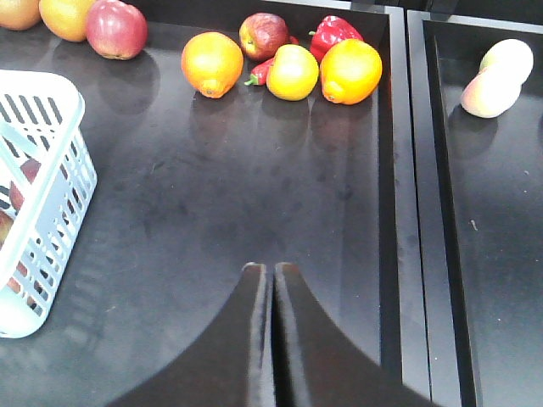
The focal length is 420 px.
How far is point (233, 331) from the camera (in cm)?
8.1
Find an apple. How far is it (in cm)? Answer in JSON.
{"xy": [115, 25], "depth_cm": 65.3}
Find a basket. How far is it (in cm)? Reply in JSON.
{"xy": [42, 106], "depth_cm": 50.5}
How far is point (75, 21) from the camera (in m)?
0.690
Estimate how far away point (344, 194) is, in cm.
57.4
